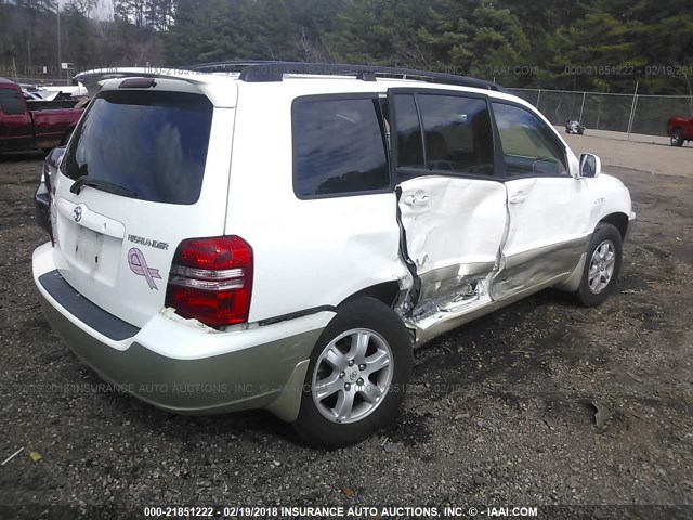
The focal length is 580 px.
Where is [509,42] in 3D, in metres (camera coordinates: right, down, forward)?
(11.85, -15.79, 42.25)

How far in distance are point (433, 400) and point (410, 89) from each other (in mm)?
1764

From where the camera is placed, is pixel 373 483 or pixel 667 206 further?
pixel 667 206

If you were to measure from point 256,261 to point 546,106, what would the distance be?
1426 inches

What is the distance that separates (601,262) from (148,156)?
3.77 metres

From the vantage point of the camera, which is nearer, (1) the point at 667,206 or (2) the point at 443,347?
(2) the point at 443,347

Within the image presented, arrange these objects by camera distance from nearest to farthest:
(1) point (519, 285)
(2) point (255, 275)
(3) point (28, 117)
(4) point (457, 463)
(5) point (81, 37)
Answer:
1. (2) point (255, 275)
2. (4) point (457, 463)
3. (1) point (519, 285)
4. (3) point (28, 117)
5. (5) point (81, 37)

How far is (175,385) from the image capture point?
232 centimetres

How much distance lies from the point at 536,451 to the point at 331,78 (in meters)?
2.18

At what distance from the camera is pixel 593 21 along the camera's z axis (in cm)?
3828

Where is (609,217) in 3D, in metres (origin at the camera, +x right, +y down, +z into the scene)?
(2.21, -0.36, 4.88)

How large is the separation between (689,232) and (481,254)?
5773 millimetres

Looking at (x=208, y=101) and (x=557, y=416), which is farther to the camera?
(x=557, y=416)

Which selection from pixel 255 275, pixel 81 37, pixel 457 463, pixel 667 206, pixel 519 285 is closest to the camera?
pixel 255 275

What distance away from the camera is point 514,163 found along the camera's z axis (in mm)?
3918

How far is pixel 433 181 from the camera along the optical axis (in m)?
3.15

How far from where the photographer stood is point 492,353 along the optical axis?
400 cm

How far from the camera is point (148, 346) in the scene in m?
2.34

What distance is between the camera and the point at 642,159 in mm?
17641

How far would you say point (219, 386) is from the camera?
2.36 metres

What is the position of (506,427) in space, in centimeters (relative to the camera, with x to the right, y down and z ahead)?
(86, 90, 312)

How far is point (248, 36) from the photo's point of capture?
52219 millimetres

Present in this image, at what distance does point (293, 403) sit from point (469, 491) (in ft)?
2.92
